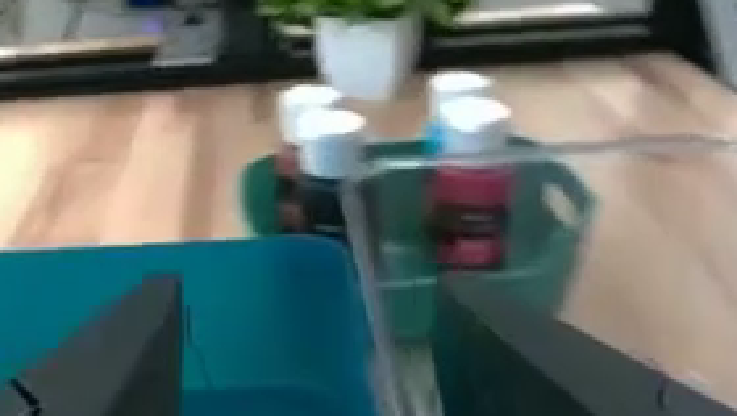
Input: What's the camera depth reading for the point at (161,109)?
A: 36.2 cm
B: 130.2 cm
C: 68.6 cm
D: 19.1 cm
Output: C: 68.6 cm
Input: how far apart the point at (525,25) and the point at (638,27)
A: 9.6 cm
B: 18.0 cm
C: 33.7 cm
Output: A: 9.6 cm
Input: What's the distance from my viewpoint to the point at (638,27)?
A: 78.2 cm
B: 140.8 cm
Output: A: 78.2 cm
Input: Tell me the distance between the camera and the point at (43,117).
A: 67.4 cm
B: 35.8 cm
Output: A: 67.4 cm
